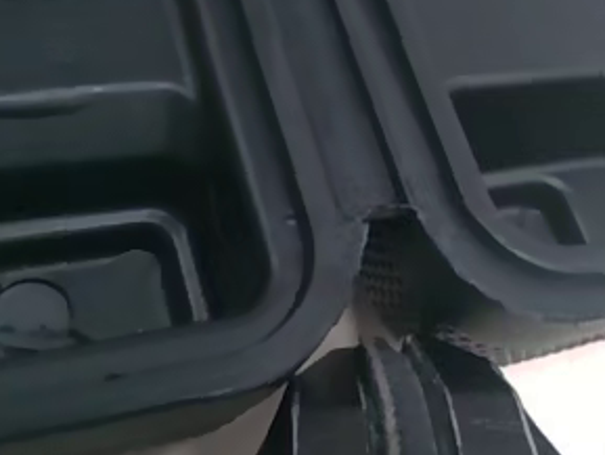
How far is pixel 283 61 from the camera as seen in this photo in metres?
0.095

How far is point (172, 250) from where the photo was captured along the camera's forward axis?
9.9 centimetres

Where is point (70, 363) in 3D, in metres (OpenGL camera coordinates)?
(-0.020, -0.012, -0.072)

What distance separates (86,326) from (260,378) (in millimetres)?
29

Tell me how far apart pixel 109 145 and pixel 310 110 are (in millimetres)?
23

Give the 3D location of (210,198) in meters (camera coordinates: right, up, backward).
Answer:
(-0.010, 0.003, -0.095)

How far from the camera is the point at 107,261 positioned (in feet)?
0.325

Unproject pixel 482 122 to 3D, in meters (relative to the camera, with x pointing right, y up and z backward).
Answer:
(0.023, 0.013, -0.104)

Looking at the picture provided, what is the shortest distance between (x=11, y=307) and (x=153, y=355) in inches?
1.12

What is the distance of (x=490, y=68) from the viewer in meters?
0.103

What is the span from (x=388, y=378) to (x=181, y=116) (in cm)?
3.8

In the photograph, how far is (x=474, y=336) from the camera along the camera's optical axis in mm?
93

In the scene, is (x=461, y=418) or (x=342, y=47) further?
(x=342, y=47)

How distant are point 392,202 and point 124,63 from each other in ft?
0.113

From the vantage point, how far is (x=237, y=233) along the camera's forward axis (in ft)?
0.291

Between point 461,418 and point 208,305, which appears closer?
point 461,418

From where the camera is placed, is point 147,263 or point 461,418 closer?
point 461,418

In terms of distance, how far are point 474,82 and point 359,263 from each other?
0.102 feet

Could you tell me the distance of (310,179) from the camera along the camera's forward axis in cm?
8.8

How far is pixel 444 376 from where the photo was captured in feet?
0.273

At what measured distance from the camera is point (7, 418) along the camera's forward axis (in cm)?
6.9
